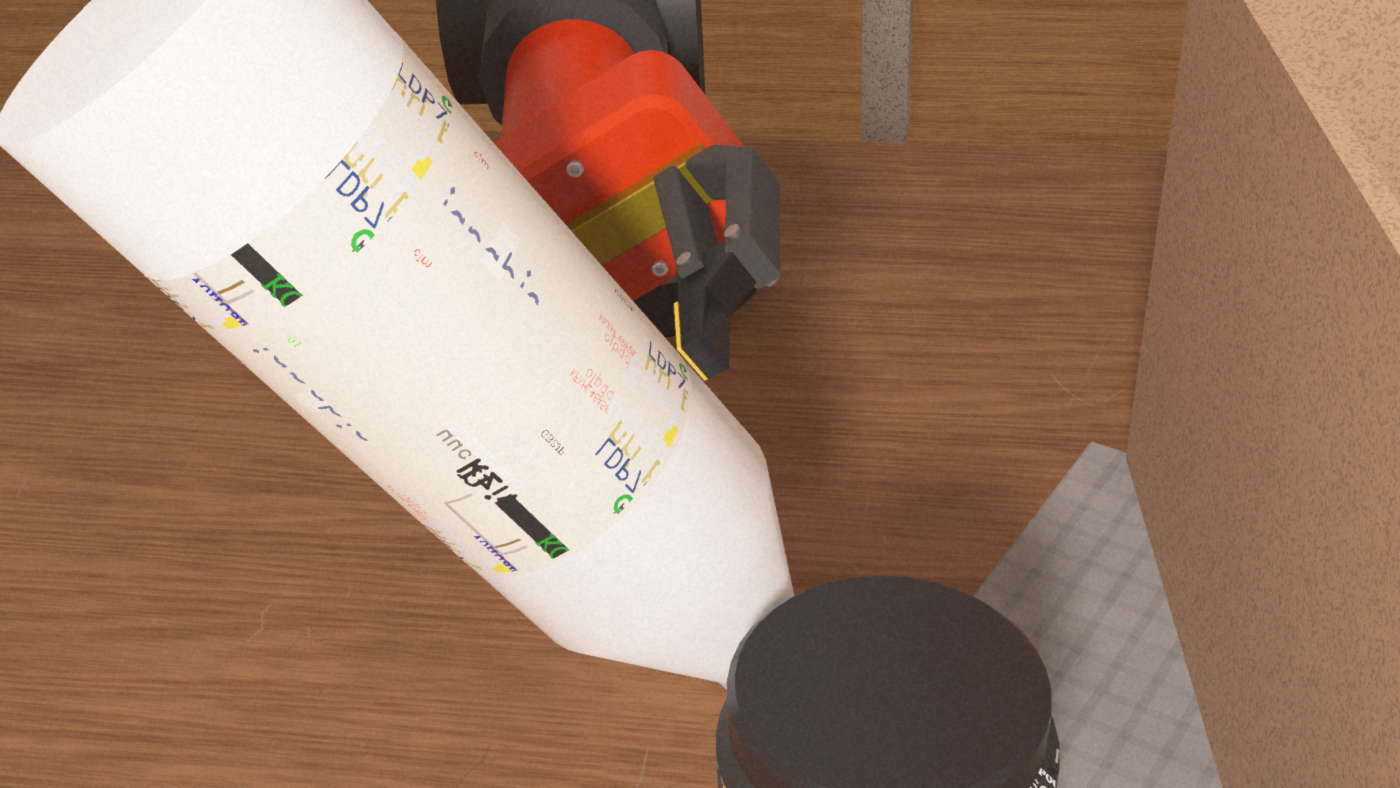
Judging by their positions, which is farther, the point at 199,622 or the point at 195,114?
the point at 199,622

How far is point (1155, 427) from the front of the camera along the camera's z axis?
1.993 ft

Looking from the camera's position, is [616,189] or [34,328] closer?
[616,189]

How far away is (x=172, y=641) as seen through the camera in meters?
0.600

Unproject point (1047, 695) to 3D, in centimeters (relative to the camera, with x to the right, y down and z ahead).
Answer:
(8.0, 7.0, 37.8)

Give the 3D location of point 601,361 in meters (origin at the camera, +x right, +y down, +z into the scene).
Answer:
(-0.023, -0.007, 0.377)

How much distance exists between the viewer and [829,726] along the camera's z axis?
1.220 ft

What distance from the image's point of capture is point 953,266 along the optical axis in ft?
2.579

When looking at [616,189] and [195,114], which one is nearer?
[195,114]

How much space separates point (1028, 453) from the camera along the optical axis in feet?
2.188

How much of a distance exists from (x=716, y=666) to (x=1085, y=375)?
0.325m

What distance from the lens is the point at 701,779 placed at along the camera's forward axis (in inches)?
21.11

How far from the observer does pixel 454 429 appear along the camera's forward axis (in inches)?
14.30

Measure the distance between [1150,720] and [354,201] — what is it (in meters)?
0.342

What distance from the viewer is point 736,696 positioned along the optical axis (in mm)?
381

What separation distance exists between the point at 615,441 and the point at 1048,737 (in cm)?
12.2
